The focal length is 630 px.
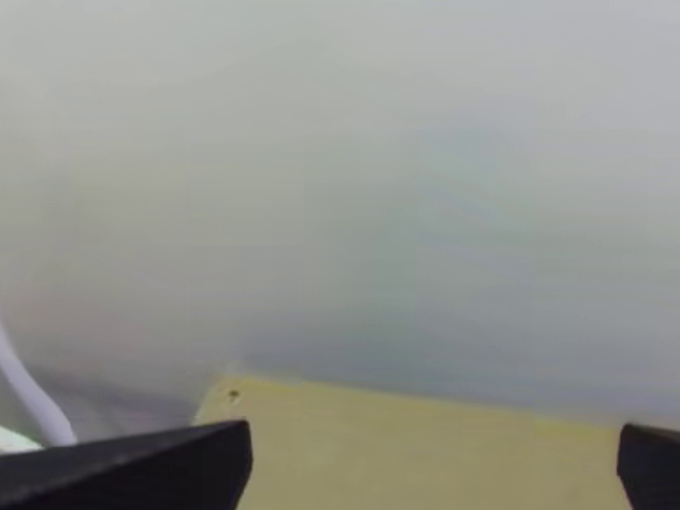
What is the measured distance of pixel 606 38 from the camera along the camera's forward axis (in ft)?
1.153

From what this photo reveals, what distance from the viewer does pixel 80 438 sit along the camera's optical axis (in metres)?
0.862

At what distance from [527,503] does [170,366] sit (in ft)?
1.413

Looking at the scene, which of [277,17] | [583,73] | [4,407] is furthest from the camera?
[4,407]

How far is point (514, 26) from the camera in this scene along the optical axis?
0.368m

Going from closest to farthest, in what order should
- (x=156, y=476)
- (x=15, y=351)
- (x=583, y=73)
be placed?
(x=156, y=476)
(x=583, y=73)
(x=15, y=351)

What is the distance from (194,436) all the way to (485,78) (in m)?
0.358

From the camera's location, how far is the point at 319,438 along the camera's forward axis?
1.538 feet

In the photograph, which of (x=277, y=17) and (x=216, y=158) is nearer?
(x=277, y=17)

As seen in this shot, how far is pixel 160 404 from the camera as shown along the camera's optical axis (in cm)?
72.9

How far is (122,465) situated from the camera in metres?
0.070

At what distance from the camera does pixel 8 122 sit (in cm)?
53.7

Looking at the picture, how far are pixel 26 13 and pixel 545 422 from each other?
545mm

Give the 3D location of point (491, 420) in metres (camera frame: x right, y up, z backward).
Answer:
(0.113, -0.126, -0.454)

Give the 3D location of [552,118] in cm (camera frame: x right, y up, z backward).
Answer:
(14.1, 9.3, -39.6)

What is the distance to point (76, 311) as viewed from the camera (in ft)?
2.207

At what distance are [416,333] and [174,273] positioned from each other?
238 mm

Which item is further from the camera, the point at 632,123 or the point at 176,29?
the point at 176,29

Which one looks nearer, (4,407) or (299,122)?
(299,122)

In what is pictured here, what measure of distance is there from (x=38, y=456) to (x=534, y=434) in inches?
16.62

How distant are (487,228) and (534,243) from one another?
0.123ft

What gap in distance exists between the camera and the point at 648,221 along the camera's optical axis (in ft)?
1.348

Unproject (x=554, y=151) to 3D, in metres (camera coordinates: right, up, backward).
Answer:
(0.146, 0.073, -0.408)
